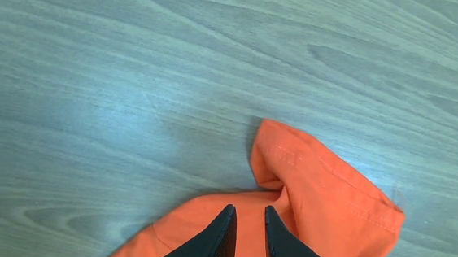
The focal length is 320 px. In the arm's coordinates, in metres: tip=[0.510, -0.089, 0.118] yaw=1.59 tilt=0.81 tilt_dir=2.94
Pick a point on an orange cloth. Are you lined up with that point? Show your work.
Orange cloth: at (338, 213)
Going straight down, the gripper lands at: (225, 185)
Error right in the image: about 0.093 m
Error up in the image: about -0.025 m
Image right, in the arm's axes = (cos(yaw), sin(yaw)) = (cos(1.59), sin(1.59)) = (-0.019, 1.000)
Image up, in the arm's axes = (-sin(yaw), cos(yaw)) = (-1.000, -0.019)
Move = error right * image right + error up * image up = 0.093 * (-0.019, 1.000) + (-0.025) * (-1.000, -0.019) = (0.023, 0.093) m
New position = tip + move = (0.510, -0.089) + (0.023, 0.093) = (0.533, 0.004) m
Length of the move = sqrt(0.023^2 + 0.093^2) = 0.096 m
Lined up (within 0.02 m)? 0.096 >= 0.02, so no
